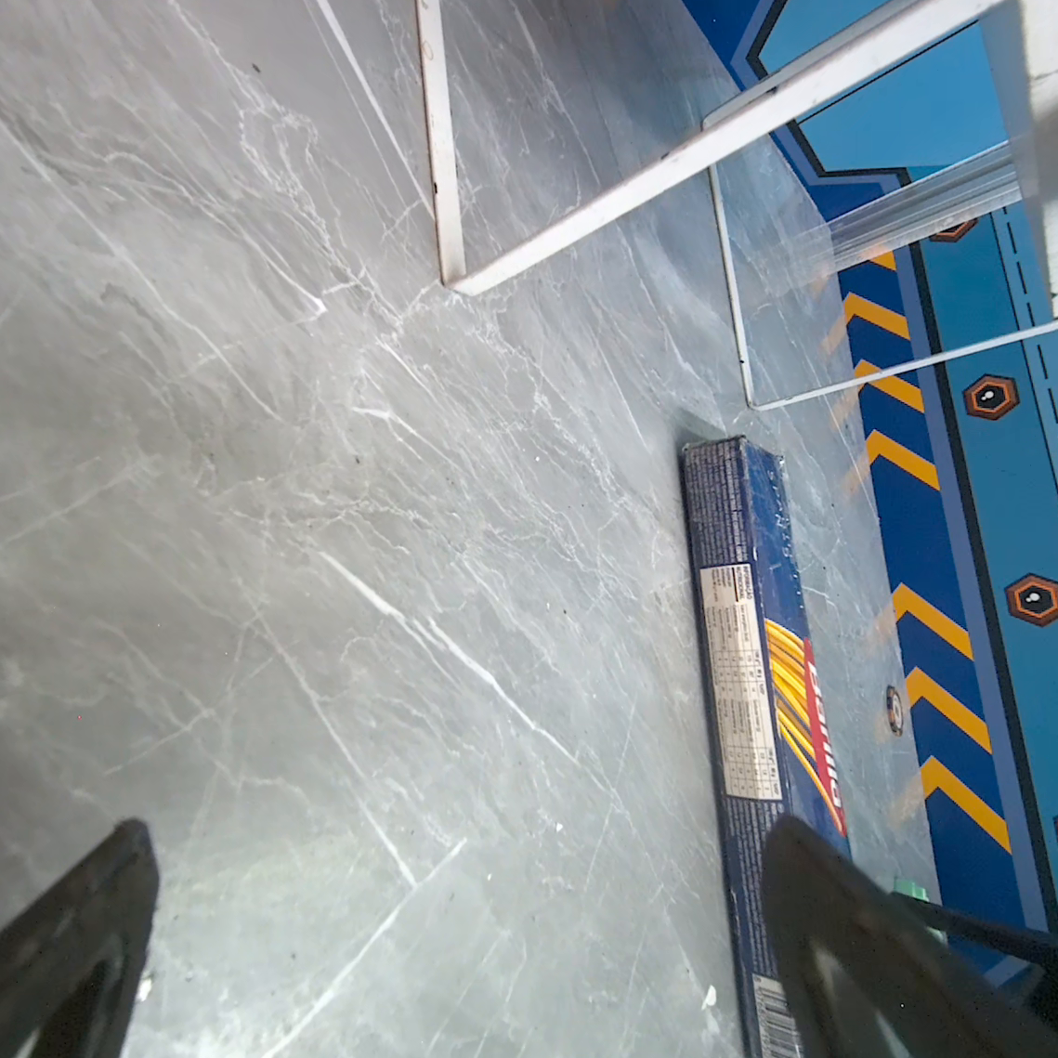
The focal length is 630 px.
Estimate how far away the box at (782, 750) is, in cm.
27.8
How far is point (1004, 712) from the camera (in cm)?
60.8
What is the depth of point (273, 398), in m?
0.162
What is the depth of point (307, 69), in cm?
19.0
